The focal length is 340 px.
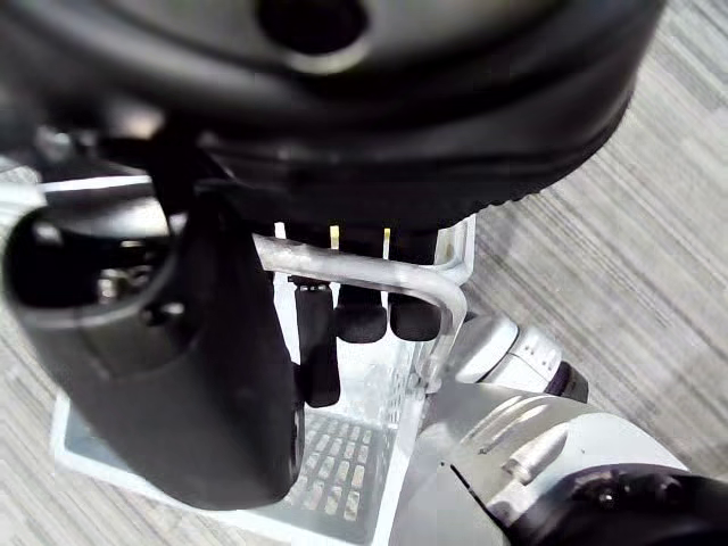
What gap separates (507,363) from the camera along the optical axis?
0.33 metres

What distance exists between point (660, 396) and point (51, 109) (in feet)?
2.71

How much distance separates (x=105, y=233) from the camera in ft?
0.17

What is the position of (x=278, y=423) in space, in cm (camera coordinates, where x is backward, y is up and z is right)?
(-7.7, -3.2, -2.0)

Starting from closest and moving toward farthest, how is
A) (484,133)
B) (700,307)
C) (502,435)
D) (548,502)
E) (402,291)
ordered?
1. (484,133)
2. (402,291)
3. (548,502)
4. (502,435)
5. (700,307)

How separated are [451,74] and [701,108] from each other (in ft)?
2.71

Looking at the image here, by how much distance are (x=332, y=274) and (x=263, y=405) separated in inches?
1.60

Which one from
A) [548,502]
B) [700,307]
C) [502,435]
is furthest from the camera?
[700,307]

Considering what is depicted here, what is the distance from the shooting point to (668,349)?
1.979 ft

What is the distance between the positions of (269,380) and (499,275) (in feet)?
2.07

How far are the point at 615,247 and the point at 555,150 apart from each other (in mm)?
690

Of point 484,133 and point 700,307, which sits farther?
point 700,307

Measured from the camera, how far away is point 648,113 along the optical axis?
0.60 m

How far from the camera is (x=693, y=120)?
0.59 meters

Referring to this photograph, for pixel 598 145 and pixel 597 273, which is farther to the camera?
pixel 597 273

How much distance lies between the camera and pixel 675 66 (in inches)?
23.20

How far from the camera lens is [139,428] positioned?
0.06 meters

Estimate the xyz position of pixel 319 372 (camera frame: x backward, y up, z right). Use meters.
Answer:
(-0.117, -0.032, -0.017)

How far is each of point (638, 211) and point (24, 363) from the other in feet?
4.23

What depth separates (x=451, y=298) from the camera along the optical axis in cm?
10.4

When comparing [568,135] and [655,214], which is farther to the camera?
[655,214]

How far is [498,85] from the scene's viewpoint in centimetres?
4.9

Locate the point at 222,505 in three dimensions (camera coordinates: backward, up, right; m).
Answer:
(-0.079, -0.053, -0.034)
